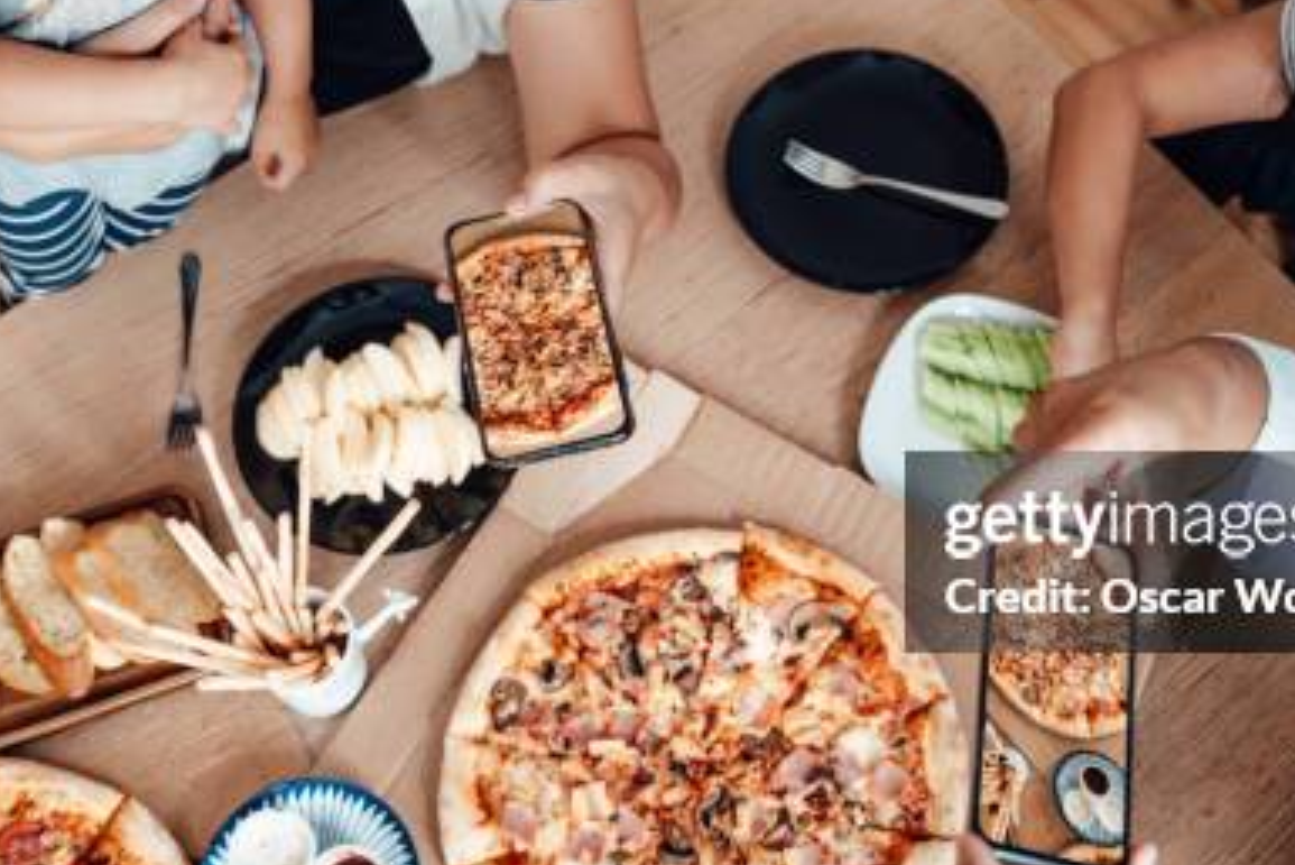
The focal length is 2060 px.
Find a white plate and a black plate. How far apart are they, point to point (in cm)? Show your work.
White plate: at (903, 388), depth ≈ 147.8 cm
Black plate: at (876, 143), depth ≈ 157.5 cm
Difference in the image plane ≈ 18.5 cm
Depth difference = 157.5 - 147.8 = 9.7 cm
Distance = √(difference in the image plane² + depth difference²) = √(18.5² + 9.7²) = 20.9 cm
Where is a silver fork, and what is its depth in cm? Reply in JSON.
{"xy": [859, 180], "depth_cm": 153.3}
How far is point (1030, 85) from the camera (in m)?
1.61
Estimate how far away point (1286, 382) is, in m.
1.44
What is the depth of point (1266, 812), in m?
1.39
